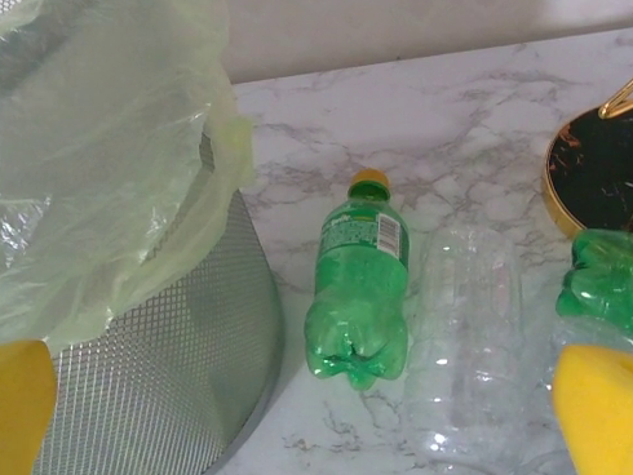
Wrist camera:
Robot, how far are your fingertips from the green bottle at pixel (354, 325) (centimeters)?
20.3 centimeters.

